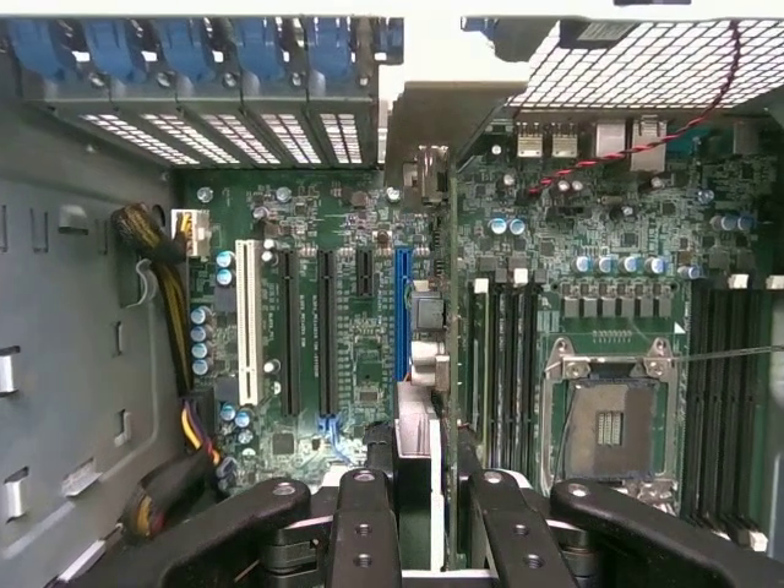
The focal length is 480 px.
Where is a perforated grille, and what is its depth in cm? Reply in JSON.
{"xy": [637, 63], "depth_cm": 16.9}
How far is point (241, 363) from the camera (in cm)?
24.9
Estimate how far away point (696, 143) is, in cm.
25.4
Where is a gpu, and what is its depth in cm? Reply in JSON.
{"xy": [417, 458], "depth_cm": 11.8}
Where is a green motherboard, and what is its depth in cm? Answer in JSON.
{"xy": [354, 244], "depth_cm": 25.9}
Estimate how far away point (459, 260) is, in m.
0.259
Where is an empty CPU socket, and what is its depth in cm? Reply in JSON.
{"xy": [608, 424], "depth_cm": 26.9}
